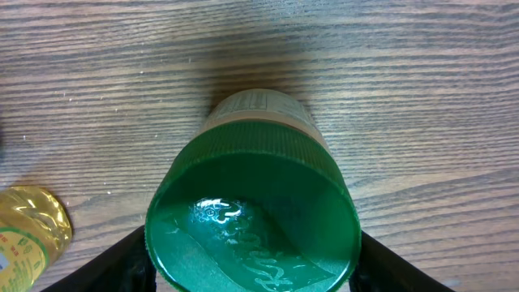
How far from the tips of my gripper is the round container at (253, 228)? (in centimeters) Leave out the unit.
2.4

